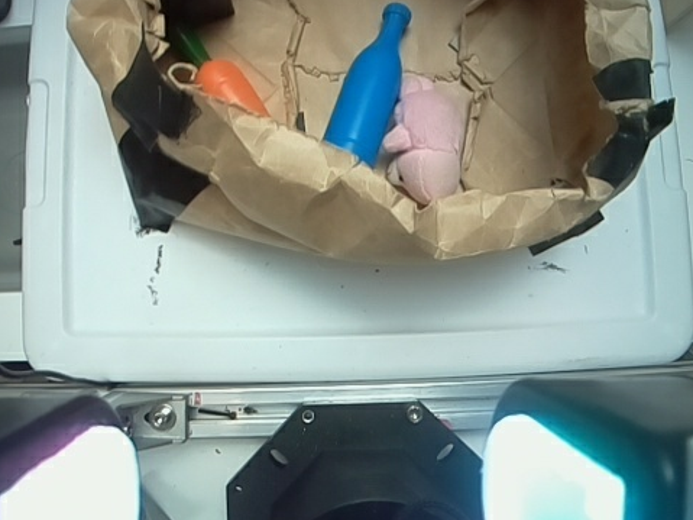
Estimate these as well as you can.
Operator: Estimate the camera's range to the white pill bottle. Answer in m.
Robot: Not found
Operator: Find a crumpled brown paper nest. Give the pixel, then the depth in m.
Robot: (291, 196), 0.181 meters
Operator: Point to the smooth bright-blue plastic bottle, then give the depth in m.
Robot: (366, 91), 0.265 meters
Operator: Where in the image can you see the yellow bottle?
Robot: Not in frame
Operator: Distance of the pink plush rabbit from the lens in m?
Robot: About 0.268 meters
